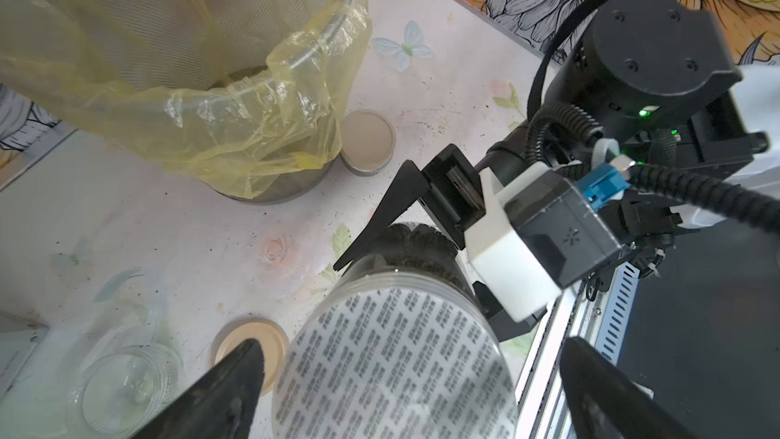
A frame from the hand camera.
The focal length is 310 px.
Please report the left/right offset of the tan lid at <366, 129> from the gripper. 2.7 inches left
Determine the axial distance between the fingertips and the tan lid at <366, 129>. 13.7 inches
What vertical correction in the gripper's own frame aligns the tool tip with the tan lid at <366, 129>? 1.7 inches down
